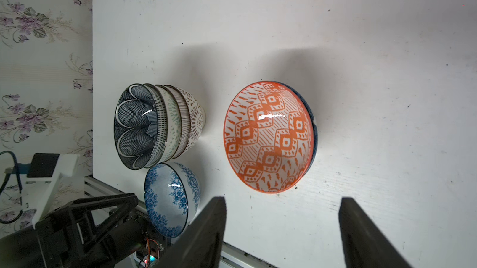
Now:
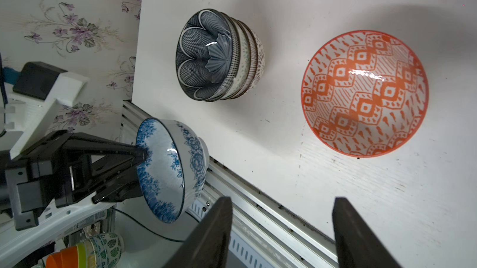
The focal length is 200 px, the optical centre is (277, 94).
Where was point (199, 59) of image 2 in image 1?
[139, 127]
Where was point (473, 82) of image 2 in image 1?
[361, 103]
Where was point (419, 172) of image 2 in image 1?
[343, 189]
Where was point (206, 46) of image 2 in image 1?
[144, 114]
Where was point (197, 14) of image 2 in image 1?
[128, 89]
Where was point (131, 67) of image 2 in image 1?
[90, 140]
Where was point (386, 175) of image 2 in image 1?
[320, 198]
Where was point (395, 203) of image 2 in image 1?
[333, 223]
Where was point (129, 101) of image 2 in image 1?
[91, 176]
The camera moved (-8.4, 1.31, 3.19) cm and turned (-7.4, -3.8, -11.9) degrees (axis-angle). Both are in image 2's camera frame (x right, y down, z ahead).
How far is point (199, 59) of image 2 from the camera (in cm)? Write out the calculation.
Match in image 1: (139, 127)
Lens distortion: small
With the camera's turn undone = (139, 127) rotated by (7.4, 3.8, 11.9) degrees = (157, 74)
Parallax in x = 157 - 199 = -42 px
Pixels from centre = 157 - 277 = -120 px
Depth = (focal length * move right - pixels from centre * move ahead) / parallax = (200 * (-8.4) - (-120) * 3.19) / (-42) = (-1680 - (-382.8)) / (-42) = -1297.2 / (-42) = 30.9 cm
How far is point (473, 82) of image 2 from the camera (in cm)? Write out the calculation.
Match in image 1: (361, 103)
Lens distortion: small
With the camera's turn undone = (361, 103) rotated by (7.4, 3.8, 11.9) degrees = (376, 96)
Parallax in x = 376 - 473 = -97 px
Pixels from centre = 376 - 277 = 99 px
Depth = (focal length * move right - pixels from centre * move ahead) / parallax = (200 * (-8.4) - 99 * 3.19) / (-97) = (-1680 - 315.81) / (-97) = -1995.81 / (-97) = 20.6 cm
